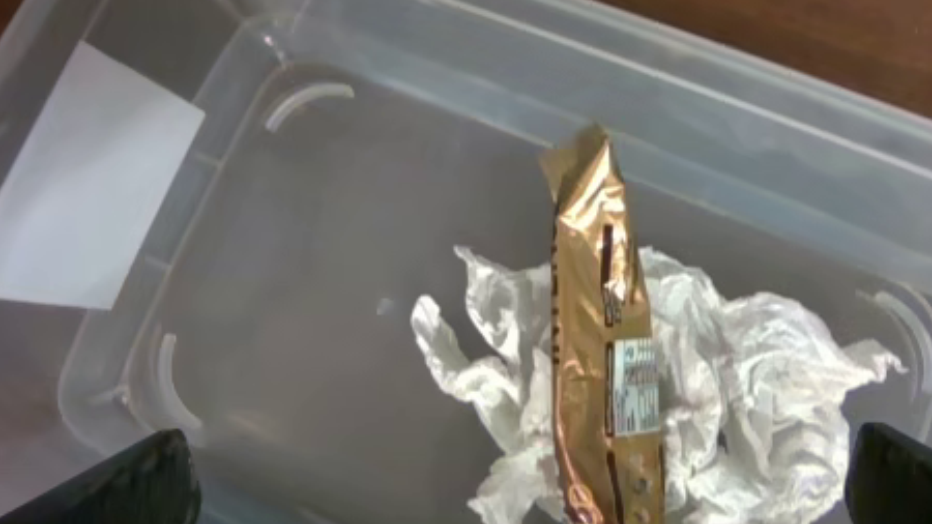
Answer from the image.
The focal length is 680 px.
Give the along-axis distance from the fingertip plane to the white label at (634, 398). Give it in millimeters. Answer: 98 millimeters
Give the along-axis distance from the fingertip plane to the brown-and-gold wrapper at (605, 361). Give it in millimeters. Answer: 100 millimeters
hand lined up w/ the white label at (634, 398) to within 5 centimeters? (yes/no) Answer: no
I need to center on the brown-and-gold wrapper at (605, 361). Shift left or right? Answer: right
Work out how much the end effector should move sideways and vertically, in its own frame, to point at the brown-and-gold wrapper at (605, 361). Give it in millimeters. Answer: 25 millimeters right, 59 millimeters down
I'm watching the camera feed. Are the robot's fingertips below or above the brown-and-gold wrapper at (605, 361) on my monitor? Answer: below
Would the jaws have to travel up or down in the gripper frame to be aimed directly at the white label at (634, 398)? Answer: down
